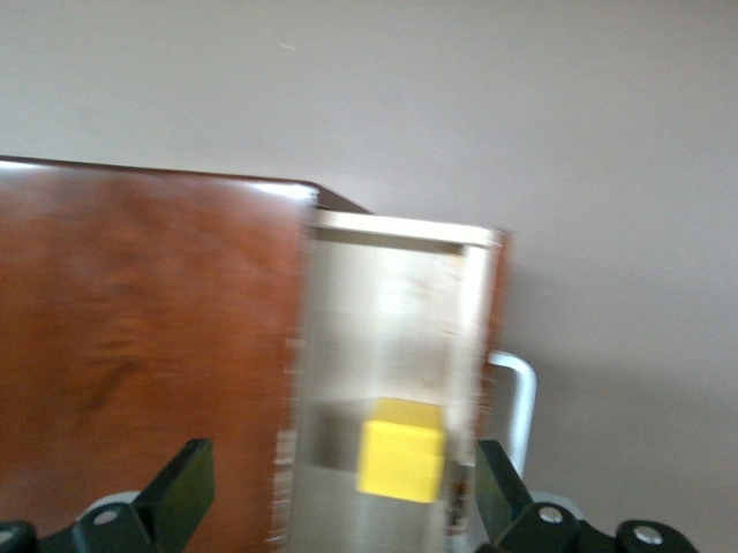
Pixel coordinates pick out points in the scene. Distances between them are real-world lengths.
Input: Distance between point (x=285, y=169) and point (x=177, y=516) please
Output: 37.8 cm
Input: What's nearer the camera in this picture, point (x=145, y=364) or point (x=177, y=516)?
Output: point (x=177, y=516)
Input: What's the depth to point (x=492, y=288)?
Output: 27.2 cm
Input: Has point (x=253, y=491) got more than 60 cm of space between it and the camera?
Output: no
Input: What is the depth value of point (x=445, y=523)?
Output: 29.3 cm
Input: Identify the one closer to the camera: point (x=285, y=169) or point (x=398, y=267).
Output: point (x=398, y=267)
